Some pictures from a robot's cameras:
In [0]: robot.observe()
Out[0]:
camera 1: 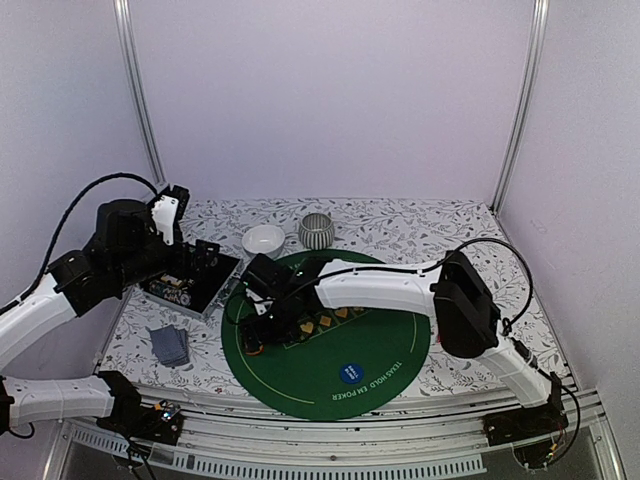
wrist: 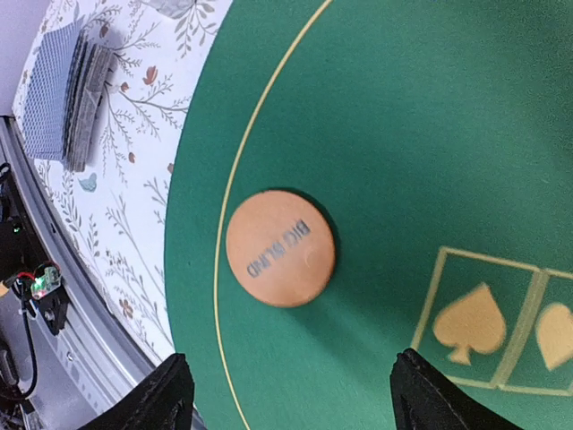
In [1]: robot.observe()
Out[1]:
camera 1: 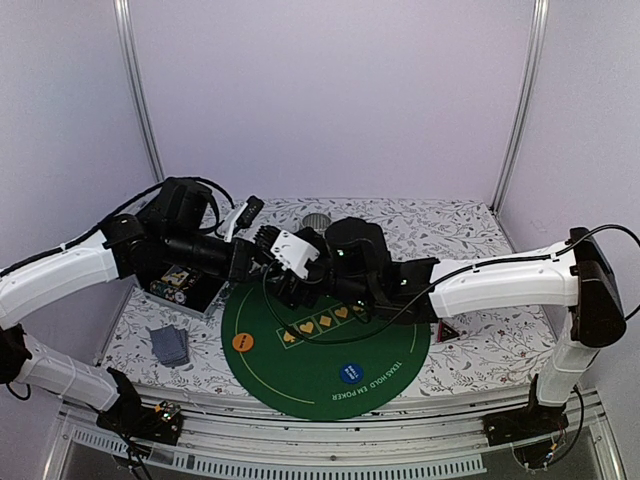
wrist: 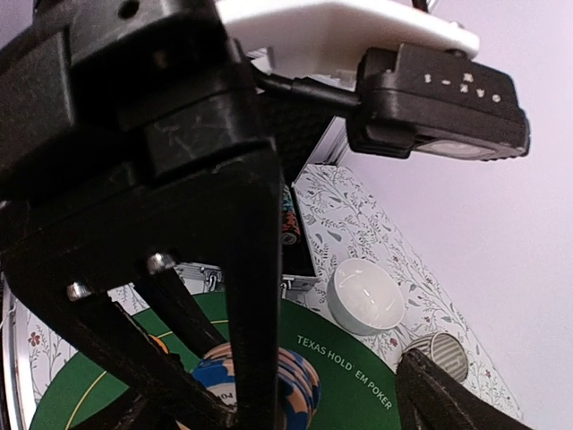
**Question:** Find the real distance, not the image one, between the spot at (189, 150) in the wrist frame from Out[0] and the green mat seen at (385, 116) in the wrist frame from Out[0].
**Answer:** Roughly 0.091 m.

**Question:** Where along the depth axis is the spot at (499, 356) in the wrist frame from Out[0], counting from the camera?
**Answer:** Estimated at 0.095 m.

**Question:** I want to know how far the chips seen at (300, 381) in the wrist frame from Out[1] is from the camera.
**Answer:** It's 0.078 m away.

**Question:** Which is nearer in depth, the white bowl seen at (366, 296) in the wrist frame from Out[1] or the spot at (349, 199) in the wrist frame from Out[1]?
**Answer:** That would be the white bowl seen at (366, 296) in the wrist frame from Out[1].

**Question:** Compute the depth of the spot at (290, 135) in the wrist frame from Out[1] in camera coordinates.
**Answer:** Around 0.491 m.

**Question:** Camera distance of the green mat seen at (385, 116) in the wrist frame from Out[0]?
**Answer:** It's 0.105 m away.

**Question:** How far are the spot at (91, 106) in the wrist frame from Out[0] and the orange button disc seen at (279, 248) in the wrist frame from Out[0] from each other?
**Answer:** Around 0.151 m.

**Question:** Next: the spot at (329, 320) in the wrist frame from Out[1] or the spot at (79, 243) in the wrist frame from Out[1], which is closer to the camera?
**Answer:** It's the spot at (79, 243) in the wrist frame from Out[1].

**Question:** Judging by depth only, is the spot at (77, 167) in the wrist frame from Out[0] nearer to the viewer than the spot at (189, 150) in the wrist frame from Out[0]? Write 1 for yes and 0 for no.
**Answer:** 0

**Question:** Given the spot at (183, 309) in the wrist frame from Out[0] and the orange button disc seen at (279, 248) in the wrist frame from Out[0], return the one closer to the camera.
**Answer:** The orange button disc seen at (279, 248) in the wrist frame from Out[0] sits closer.

